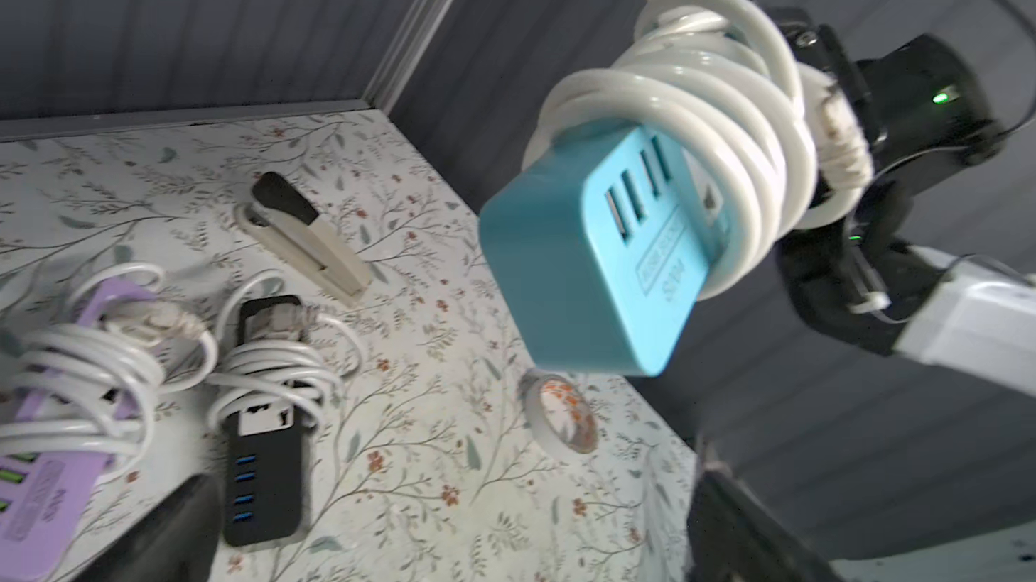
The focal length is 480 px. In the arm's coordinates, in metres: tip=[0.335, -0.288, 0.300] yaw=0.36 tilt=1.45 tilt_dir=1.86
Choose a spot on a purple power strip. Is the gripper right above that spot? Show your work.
Purple power strip: pixel (13, 509)
Going straight down, the gripper lands: below the image
Error right in the image ≈ -0.105 m
Error up in the image ≈ 0.062 m
Image right, in the arm's axes = (cos(yaw), sin(yaw)) = (cos(0.36), sin(0.36)) = (0.936, 0.352)
Image up, in the arm's axes = (-sin(yaw), cos(yaw)) = (-0.352, 0.936)
Move = error right × image right + error up × image up = -0.105 × (0.936, 0.352) + 0.062 × (-0.352, 0.936) = (-0.120, 0.021) m
Target = tip + move = (0.335, -0.288) + (-0.120, 0.021) = (0.215, -0.267) m
Distance to move = √((-0.120)² + 0.021²) = 0.122 m
Lined up (within 0.02 m)? 0.122 ≥ 0.02, so no
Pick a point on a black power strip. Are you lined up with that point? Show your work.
Black power strip: pixel (261, 464)
Going straight down, the gripper lands: below the image
Error right in the image ≈ -0.002 m
Error up in the image ≈ 0.120 m
Image right, in the arm's axes = (cos(yaw), sin(yaw)) = (cos(0.36), sin(0.36)) = (0.936, 0.352)
Image up, in the arm's axes = (-sin(yaw), cos(yaw)) = (-0.352, 0.936)
Move = error right × image right + error up × image up = -0.002 × (0.936, 0.352) + 0.120 × (-0.352, 0.936) = (-0.044, 0.112) m
Target = tip + move = (0.335, -0.288) + (-0.044, 0.112) = (0.291, -0.176) m
Distance to move = √((-0.044)² + 0.112²) = 0.120 m
Lined up (within 0.02 m)? 0.120 ≥ 0.02, so no
